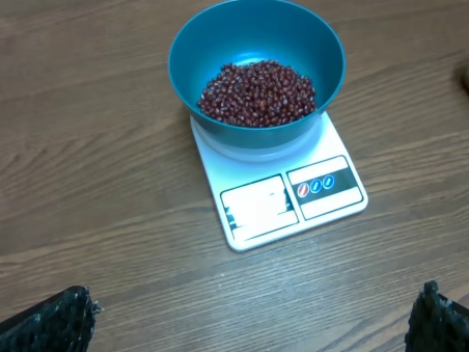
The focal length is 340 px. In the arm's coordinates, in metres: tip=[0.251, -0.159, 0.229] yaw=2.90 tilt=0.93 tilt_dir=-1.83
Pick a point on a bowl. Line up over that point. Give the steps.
Bowl: at (246, 31)
Where the gripper would land: (250, 342)
Gap right in the image ≈ -0.009 m
Gap up in the image ≈ 0.313 m
Image right, in the arm's axes = (cos(yaw), sin(yaw)) = (cos(2.90), sin(2.90)) = (-0.971, 0.239)
Image up, in the arm's axes = (-sin(yaw), cos(yaw)) = (-0.239, -0.971)
Move = gap right × image right + gap up × image up = -0.009 × (-0.971, 0.239) + 0.313 × (-0.239, -0.971) = (-0.066, -0.306) m
New position = tip + move = (0.251, -0.159) + (-0.066, -0.306) = (0.185, -0.465) m
Length of the move = √((-0.066)² + (-0.306)²) = 0.313 m
Lined up to begin with (within 0.02 m)? 0.313 ≥ 0.02, so no
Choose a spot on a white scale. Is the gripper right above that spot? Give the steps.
White scale: at (287, 187)
Where the gripper would land: (250, 342)
Gap right in the image ≈ 0.037 m
Gap up in the image ≈ 0.147 m
Image right, in the arm's axes = (cos(yaw), sin(yaw)) = (cos(2.90), sin(2.90)) = (-0.971, 0.239)
Image up, in the arm's axes = (-sin(yaw), cos(yaw)) = (-0.239, -0.971)
Move = gap right × image right + gap up × image up = 0.037 × (-0.971, 0.239) + 0.147 × (-0.239, -0.971) = (-0.071, -0.134) m
New position = tip + move = (0.251, -0.159) + (-0.071, -0.134) = (0.180, -0.293) m
Length of the move = √((-0.071)² + (-0.134)²) = 0.152 m
Lined up (within 0.02 m)? 0.152 ≥ 0.02, so no
